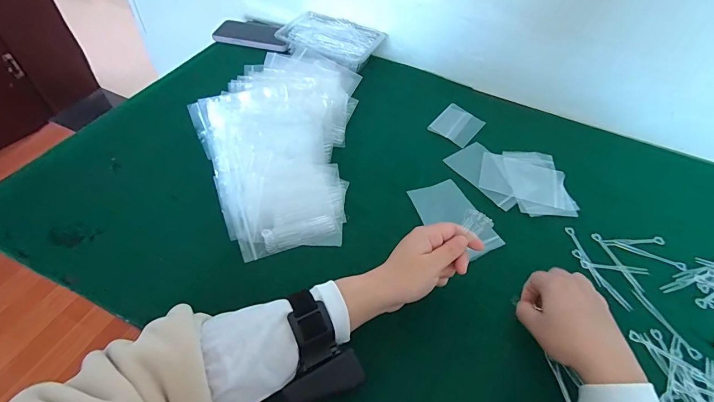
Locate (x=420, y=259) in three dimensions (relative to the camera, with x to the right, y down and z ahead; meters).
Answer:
(0.063, 0.058, 0.361)

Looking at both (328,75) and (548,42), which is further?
(548,42)

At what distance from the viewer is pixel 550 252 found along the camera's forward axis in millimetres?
463

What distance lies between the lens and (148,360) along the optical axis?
0.274m

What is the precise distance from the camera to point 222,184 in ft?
1.463

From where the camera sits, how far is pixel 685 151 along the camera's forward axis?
62.2 cm

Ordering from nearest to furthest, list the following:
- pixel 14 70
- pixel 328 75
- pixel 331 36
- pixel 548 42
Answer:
pixel 328 75 < pixel 331 36 < pixel 548 42 < pixel 14 70

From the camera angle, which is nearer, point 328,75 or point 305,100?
point 305,100

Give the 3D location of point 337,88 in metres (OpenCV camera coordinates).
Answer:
(-0.029, -0.172, 0.553)

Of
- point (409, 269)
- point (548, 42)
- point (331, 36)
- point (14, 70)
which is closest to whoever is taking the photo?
point (409, 269)

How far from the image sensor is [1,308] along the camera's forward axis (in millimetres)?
1052

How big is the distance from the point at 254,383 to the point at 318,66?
463 millimetres

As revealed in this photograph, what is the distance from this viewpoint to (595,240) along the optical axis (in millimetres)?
482

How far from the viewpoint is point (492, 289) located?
42.7 centimetres

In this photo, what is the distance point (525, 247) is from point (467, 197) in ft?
0.322

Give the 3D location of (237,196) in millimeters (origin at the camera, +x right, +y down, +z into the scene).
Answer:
(-145, -5, 442)

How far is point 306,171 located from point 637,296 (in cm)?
42.7

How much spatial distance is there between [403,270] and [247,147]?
0.810 feet

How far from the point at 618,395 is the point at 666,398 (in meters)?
0.146

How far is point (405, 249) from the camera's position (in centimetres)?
36.9

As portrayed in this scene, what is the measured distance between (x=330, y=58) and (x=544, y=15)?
1.497 feet

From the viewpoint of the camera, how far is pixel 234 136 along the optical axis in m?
0.457

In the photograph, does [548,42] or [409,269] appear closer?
[409,269]
